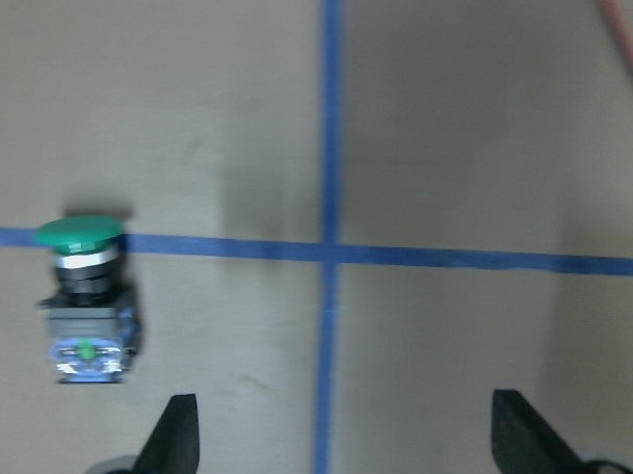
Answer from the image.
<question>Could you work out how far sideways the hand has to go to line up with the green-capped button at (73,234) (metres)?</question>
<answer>0.12 metres left</answer>
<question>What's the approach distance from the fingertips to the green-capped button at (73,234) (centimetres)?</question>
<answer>6 centimetres</answer>
